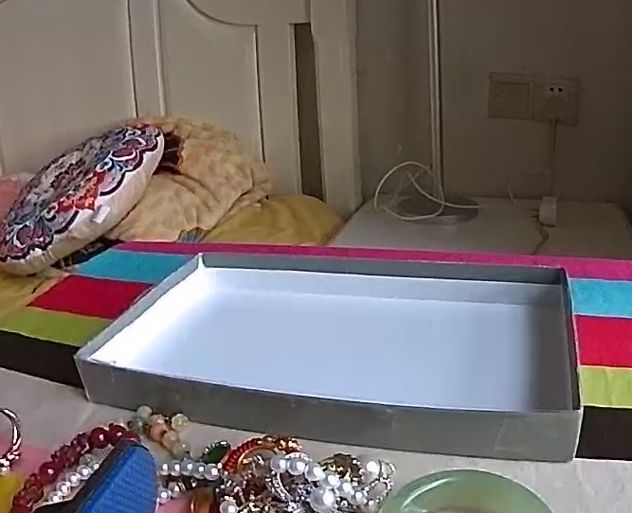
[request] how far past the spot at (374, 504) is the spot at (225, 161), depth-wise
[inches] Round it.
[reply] 36
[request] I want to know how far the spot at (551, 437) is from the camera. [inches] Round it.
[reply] 10
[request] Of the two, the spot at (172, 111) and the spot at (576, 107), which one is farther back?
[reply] spot at (172, 111)
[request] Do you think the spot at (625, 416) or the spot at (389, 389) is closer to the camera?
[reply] spot at (625, 416)
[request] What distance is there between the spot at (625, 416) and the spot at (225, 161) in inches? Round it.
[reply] 39
